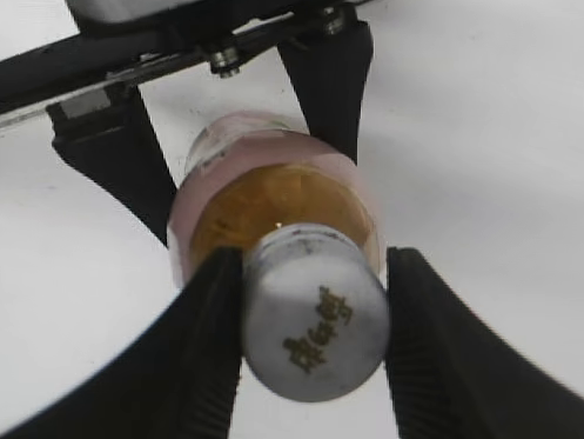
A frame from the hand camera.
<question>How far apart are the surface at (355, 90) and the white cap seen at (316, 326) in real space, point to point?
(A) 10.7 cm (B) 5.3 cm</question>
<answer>(A) 10.7 cm</answer>
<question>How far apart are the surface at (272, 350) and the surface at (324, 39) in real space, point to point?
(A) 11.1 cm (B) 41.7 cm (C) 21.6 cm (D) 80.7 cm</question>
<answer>(A) 11.1 cm</answer>
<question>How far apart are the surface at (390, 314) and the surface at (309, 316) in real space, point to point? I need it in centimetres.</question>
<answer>1.6 cm</answer>
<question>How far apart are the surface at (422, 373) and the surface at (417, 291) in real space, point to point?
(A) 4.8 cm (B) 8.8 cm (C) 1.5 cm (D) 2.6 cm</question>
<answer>(C) 1.5 cm</answer>
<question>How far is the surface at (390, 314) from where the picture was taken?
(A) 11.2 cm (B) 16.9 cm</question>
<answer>(A) 11.2 cm</answer>
